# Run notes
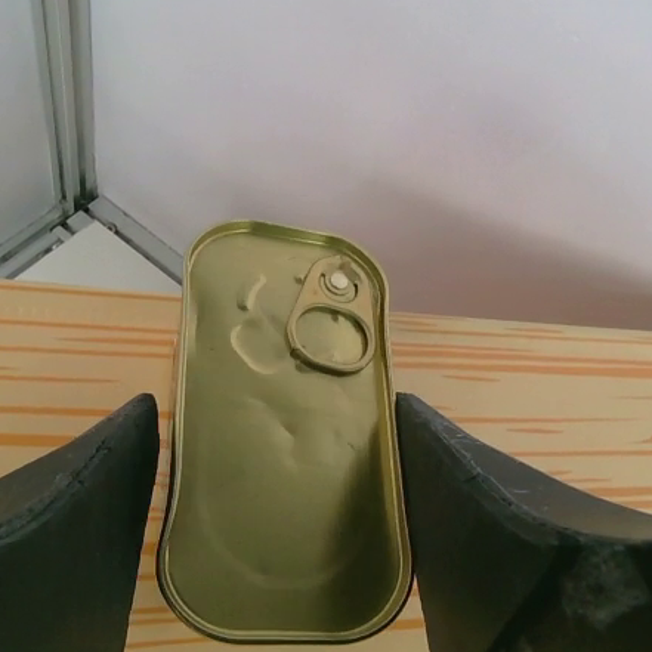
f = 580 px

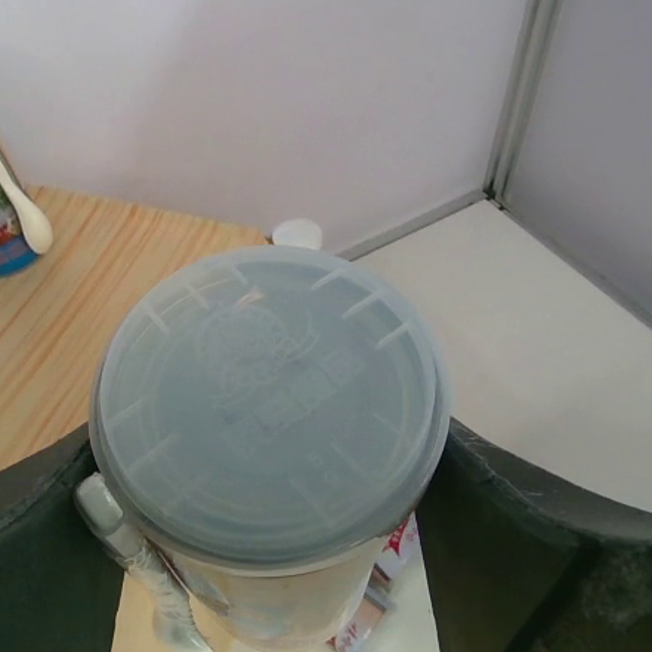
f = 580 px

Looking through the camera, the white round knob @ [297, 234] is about 41.1 cm away.
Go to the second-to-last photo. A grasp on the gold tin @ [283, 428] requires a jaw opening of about 5.4 cm.
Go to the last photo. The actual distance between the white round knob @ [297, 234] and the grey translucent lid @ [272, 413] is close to 32.7 cm.
